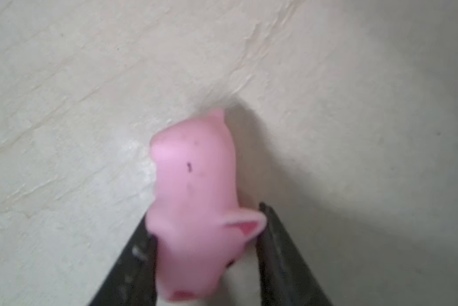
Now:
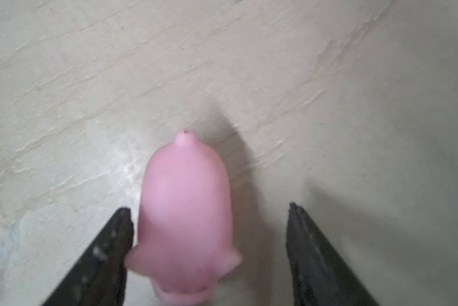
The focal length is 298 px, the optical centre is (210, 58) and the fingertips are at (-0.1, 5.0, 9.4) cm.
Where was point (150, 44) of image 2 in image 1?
[88, 48]
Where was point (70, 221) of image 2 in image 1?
[25, 227]
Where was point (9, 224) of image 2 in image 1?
out of view
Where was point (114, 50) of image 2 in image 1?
[56, 57]
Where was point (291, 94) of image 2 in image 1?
[221, 83]
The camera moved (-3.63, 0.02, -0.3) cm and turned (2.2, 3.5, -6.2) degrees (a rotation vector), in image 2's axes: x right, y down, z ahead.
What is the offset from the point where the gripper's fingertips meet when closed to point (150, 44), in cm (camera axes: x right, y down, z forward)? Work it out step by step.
Same point in image 1: (88, 48)
Lens distortion: small
Without the rotation = (88, 48) rotated by (-2.2, -3.5, 6.2) degrees = (68, 45)
Parallax in x = 68 - 150 = -82 px
Pixels from centre = 68 - 210 = -142 px
Depth = (focal length * move right - pixels from centre * move ahead) / parallax = (298 * (-3.63) - (-142) * (-0.3)) / (-82) = (-1081.74 - 42.6) / (-82) = -1124.34 / (-82) = 13.7 cm
Right of the camera = (x - centre x) * depth / focal length = (150 - 210) * 13.7 / 298 = -2.8 cm
Down from the camera = (y - centre y) * depth / focal length = (44 - 58) * 13.7 / 298 = -0.6 cm
Offset = (right, down, depth) - fingertips = (-2.8, -0.6, 13.7) - (-0.1, 5.0, 9.4) = (-2.7, -5.6, 4.3) cm
Is that point where the fingertips would close? no
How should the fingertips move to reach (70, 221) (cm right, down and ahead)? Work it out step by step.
Same point in image 1: (25, 227)
Lens distortion: small
Without the rotation = (25, 227) rotated by (-2.2, -3.5, 6.2) degrees = (-25, 227)
Parallax in x = -25 - 70 = -95 px
Pixels from centre = -25 - 210 = -235 px
Depth = (focal length * move right - pixels from centre * move ahead) / parallax = (298 * (-3.63) - (-235) * (-0.3)) / (-95) = (-1081.74 - 70.5) / (-95) = -1152.24 / (-95) = 12.1 cm
Right of the camera ~ -5.7 cm
Down from the camera ~ 6.2 cm
Offset = (right, down, depth) - fingertips = (-5.7, 6.2, 12.1) - (-0.1, 5.0, 9.4) = (-5.6, 1.2, 2.7) cm
Is that point where the fingertips would close? no
